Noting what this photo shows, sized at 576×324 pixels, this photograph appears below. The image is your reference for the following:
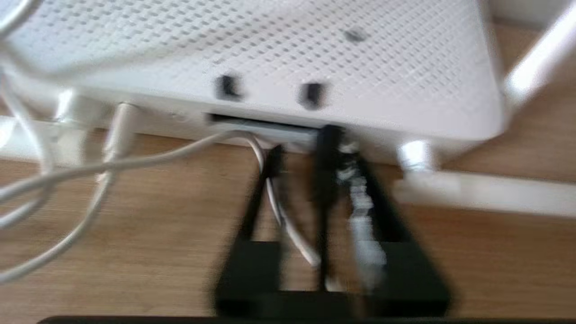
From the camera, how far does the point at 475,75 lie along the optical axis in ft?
0.41

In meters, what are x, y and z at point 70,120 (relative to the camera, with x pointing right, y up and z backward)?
(-0.074, 0.016, -0.098)

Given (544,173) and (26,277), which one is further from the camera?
(544,173)

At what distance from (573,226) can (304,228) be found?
5.55 inches

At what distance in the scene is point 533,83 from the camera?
130mm

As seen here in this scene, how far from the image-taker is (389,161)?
0.14 m

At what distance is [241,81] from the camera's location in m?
0.10

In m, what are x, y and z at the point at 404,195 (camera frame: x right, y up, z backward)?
(0.047, -0.011, -0.117)

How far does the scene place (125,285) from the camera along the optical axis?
107mm

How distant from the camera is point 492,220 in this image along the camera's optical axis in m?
0.14

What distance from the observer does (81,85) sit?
0.10 m

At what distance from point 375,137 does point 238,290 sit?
0.257ft

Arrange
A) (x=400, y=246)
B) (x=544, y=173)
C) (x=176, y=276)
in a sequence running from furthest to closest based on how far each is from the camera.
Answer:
1. (x=544, y=173)
2. (x=176, y=276)
3. (x=400, y=246)

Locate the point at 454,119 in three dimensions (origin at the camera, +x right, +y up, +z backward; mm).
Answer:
(66, 19, -115)

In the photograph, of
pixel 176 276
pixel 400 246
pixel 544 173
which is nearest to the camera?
pixel 400 246

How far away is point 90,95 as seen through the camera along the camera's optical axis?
0.329 ft

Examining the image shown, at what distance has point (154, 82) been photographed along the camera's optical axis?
3.89 inches

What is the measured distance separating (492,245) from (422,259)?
0.09 m

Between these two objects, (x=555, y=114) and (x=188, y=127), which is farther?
(x=555, y=114)

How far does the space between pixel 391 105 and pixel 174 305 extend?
111mm

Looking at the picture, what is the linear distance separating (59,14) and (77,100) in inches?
1.28

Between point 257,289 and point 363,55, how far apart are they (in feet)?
0.31

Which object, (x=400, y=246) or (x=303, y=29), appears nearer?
(x=400, y=246)
